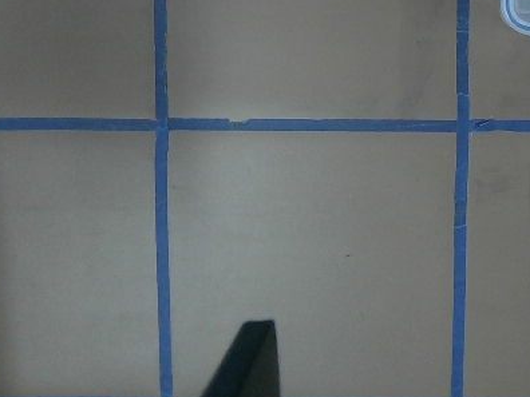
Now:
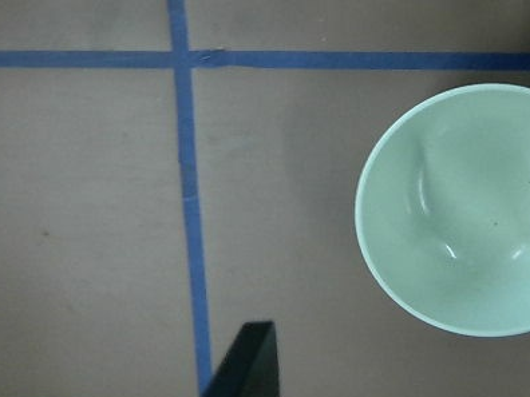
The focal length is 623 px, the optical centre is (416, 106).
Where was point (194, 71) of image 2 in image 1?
[471, 134]
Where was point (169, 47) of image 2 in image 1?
[455, 117]
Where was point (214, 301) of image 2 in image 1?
[470, 306]
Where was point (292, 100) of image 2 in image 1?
out of view
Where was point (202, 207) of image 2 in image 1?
[468, 233]
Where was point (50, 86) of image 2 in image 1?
[366, 145]
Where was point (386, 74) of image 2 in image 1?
out of view
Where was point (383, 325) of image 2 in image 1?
out of view
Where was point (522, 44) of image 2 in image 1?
out of view
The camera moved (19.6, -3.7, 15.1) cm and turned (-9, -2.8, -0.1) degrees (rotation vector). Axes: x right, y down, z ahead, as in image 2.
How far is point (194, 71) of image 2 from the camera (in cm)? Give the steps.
Match in image 1: (471, 134)
Lens distortion: small
Corrected for the turn = (471, 134) rotated by (9, 2.8, 0.1) degrees = (502, 36)
Shift in x = 502 - 194 = 308 px
Pixels from centre = 502 - 416 = 86 px
Depth = (focal length × move right - pixels from centre × move ahead) / shift = (623 × 19.6 - 86 × 15.1) / 308 = (12210.8 - 1298.6) / 308 = 10912.2 / 308 = 35.4 cm
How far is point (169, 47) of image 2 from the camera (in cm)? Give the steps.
Match in image 1: (455, 117)
Lens distortion: small
Corrected for the turn = (455, 117) rotated by (9, 2.8, 0.1) degrees = (486, 18)
Shift in x = 486 - 169 = 317 px
Pixels from centre = 486 - 416 = 70 px
Depth = (focal length × move right - pixels from centre × move ahead) / shift = (623 × 19.6 - 70 × 15.1) / 317 = (12210.8 - 1057) / 317 = 11153.8 / 317 = 35.2 cm
